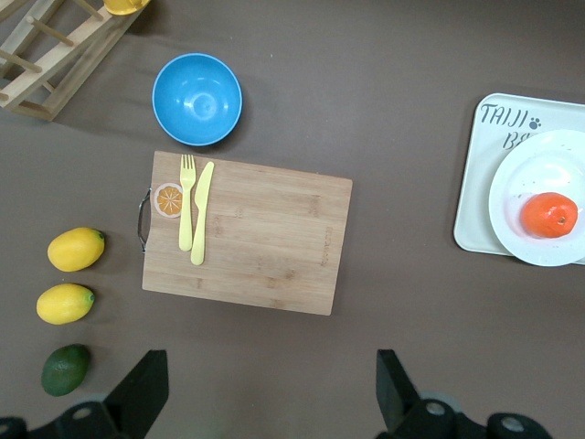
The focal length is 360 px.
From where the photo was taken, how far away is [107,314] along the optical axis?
625 millimetres

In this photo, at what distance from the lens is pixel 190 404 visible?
2.124ft

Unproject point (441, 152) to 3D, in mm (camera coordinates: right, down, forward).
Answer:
(246, -120, 598)

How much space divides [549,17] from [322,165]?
1.435 feet

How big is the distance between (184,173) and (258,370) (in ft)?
1.22

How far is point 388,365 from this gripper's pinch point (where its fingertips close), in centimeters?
5.6

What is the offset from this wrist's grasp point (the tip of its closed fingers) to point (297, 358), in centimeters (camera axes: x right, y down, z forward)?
(1.4, 18.1, 47.4)

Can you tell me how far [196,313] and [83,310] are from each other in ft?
0.60

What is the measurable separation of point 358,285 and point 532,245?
312 millimetres

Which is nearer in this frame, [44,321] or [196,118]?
[196,118]

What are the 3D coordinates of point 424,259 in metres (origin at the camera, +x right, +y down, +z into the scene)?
(0.226, 0.063, 0.619)

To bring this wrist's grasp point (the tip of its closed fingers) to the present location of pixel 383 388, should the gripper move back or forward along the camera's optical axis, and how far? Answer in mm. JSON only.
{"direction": "back", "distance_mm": 28}

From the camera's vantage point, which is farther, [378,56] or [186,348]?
[186,348]

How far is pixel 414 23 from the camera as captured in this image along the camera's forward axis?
1.874 feet

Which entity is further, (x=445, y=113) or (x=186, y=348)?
(x=186, y=348)

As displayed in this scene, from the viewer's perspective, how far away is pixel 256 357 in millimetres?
637

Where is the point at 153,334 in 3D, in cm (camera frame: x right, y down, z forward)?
(-25.5, 19.8, 63.0)

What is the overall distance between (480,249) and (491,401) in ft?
0.96

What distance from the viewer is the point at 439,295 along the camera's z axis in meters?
0.63

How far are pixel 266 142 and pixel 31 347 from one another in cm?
55.8

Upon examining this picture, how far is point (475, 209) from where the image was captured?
60.6 centimetres

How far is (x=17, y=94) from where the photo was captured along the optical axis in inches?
19.28

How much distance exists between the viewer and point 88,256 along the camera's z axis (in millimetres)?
569

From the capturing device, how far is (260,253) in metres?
0.60

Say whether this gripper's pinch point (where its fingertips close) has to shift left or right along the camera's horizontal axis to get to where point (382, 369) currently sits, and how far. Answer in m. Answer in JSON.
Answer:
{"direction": "right", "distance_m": 0.044}
